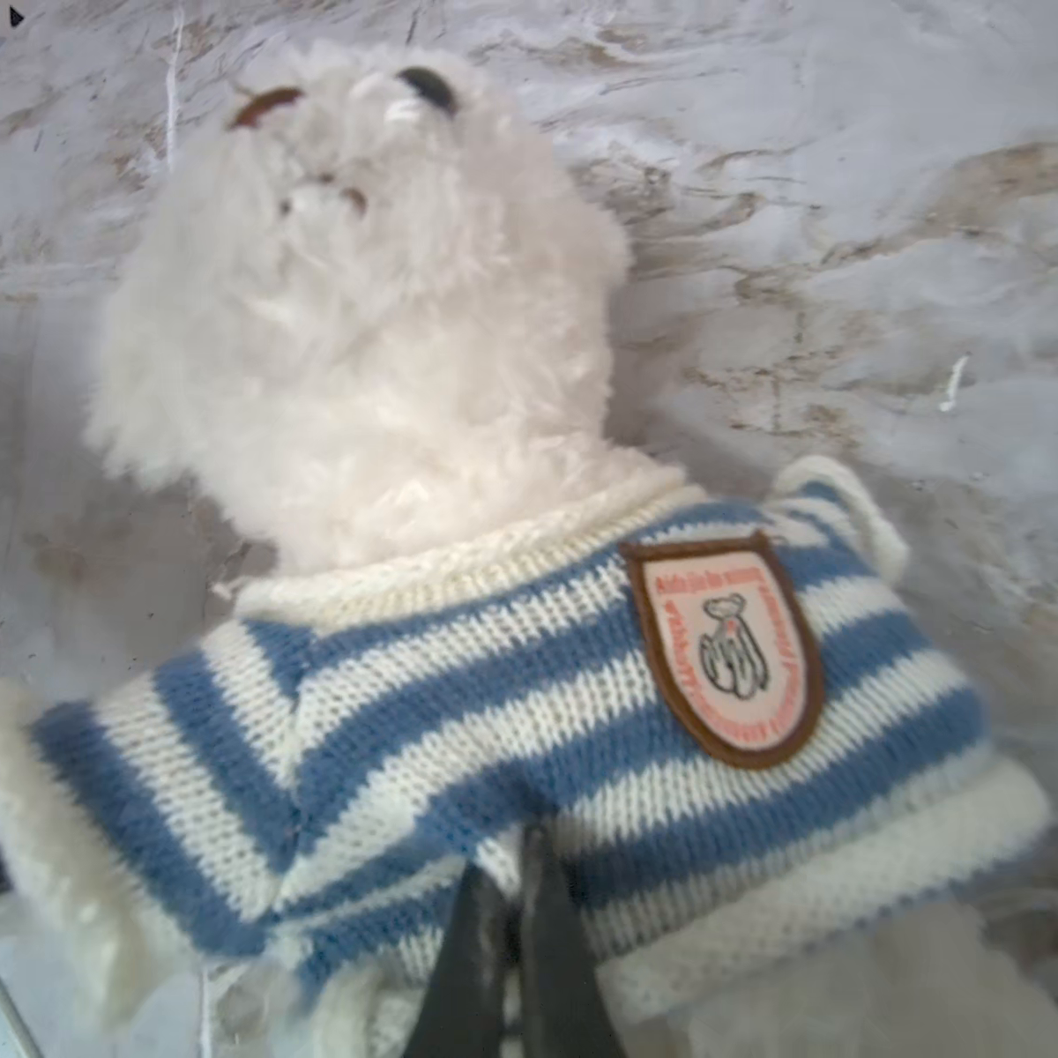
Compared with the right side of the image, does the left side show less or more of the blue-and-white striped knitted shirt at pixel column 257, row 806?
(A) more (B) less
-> A
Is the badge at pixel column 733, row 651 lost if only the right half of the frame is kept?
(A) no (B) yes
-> A
